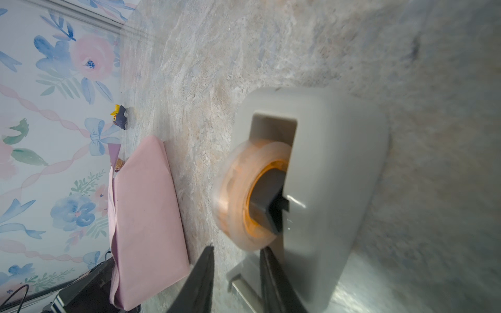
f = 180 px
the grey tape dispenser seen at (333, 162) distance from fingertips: 6.8 cm
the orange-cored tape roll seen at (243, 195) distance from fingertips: 4.2 cm
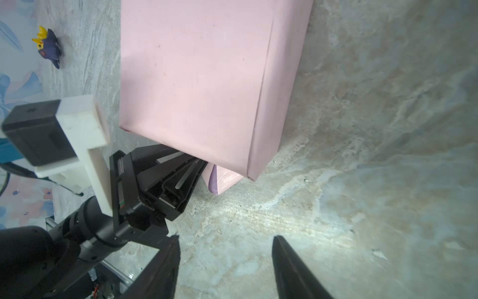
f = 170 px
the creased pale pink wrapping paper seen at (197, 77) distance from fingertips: 10.7 cm
